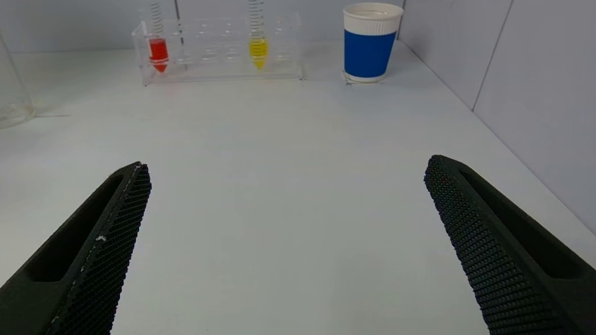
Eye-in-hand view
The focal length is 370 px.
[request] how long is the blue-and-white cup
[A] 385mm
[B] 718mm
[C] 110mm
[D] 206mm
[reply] [C]
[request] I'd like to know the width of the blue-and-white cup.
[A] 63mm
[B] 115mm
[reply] [A]
